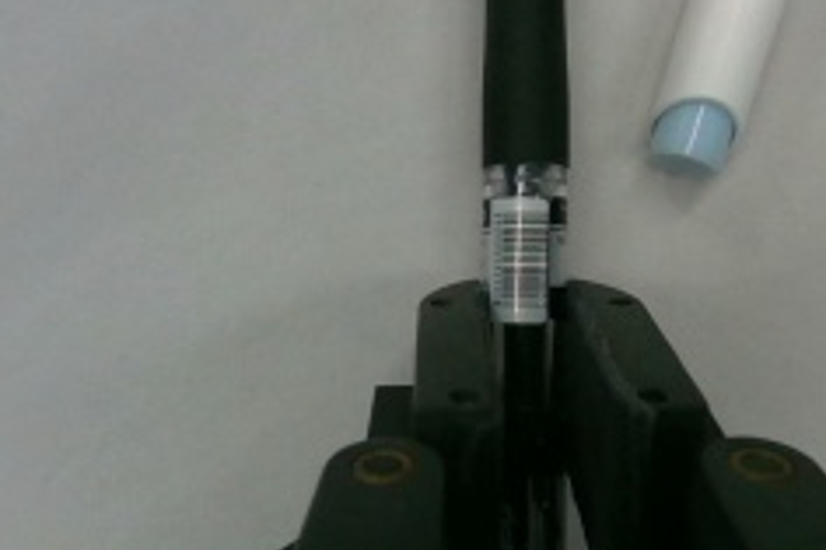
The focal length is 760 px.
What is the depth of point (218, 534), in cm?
10.9
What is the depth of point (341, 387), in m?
0.110
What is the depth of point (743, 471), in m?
0.066
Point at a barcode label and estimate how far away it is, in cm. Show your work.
Location: (519, 229)
Edges: (519, 197), (519, 320)
Apparent span = 320 - 197 = 123 px
Physical span ≈ 1.4 cm
Distance = focal length · physical span / apparent span = 760 · 1.4 / 123 = 8.7 cm
